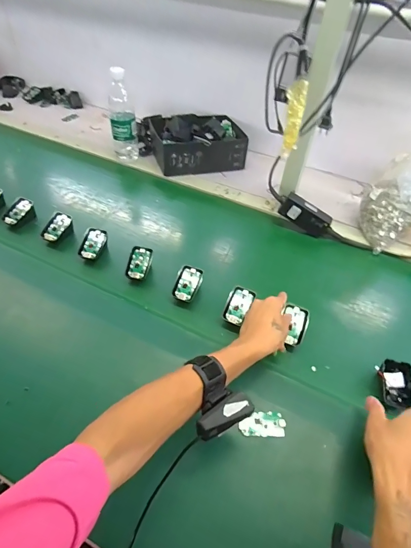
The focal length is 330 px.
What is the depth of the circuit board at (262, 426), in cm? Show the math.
Endpoints: (238, 424), (286, 424)
Physical size ≈ 6.8 cm
Apparent size = 286 - 238 = 48 px
Distance = focal length * physical size / apparent size = 330 * 6.8 / 48 = 46.8 cm
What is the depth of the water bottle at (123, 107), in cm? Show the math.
Endpoints: (116, 66), (128, 161)
Physical size ≈ 25.2 cm
Apparent size = sqrt((128 - 116)^2 + (161 - 66)^2) = 96 px
Distance = focal length * physical size / apparent size = 330 * 25.2 / 96 = 86.6 cm
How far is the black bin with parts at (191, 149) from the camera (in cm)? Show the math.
Endpoints: (151, 147), (248, 140)
Physical size ≈ 27.7 cm
Apparent size = sqrt((248 - 151)^2 + (147 - 140)^2) = 97 px
Distance = focal length * physical size / apparent size = 330 * 27.7 / 97 = 94.2 cm
